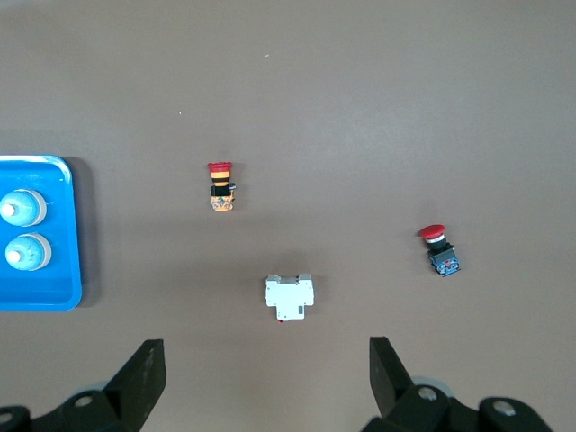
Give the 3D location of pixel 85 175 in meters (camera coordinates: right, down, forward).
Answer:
(-0.348, -0.072, 0.587)

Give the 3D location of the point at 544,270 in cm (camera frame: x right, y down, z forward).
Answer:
(42.3, 8.8, 57.2)

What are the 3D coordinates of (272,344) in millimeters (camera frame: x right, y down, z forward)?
(-31, 223, 612)

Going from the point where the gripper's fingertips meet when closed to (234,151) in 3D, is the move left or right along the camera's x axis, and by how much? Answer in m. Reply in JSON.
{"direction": "left", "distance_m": 0.080}

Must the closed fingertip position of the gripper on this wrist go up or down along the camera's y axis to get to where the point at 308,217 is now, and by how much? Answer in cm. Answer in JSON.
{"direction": "up", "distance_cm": 6.0}

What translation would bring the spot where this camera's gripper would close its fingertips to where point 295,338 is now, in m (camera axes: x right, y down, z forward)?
(0.021, 0.153, 0.445)

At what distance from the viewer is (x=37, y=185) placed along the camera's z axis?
589 mm

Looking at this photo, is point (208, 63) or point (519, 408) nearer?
point (519, 408)

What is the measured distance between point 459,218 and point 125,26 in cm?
62.0

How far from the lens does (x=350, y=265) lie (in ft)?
1.924

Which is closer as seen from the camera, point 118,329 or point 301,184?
point 301,184

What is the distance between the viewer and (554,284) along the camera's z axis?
0.574 m

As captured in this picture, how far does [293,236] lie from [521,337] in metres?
0.426

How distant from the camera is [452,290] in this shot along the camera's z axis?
23.00 inches

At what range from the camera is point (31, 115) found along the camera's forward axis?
0.576 metres

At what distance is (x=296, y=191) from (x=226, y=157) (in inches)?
5.04

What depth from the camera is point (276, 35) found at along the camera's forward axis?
541 millimetres

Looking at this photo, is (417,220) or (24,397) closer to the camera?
(417,220)

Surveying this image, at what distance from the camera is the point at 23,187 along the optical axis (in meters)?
0.590

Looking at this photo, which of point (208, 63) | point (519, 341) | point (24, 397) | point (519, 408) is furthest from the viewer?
point (24, 397)

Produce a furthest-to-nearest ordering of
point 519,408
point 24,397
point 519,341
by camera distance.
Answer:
1. point 24,397
2. point 519,341
3. point 519,408

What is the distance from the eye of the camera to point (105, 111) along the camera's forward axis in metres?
0.570

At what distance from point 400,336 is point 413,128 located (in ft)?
1.149

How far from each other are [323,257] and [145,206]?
0.314 m

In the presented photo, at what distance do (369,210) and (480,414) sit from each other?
485 mm

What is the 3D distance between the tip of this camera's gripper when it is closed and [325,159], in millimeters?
434

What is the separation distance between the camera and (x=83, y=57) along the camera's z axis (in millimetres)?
560
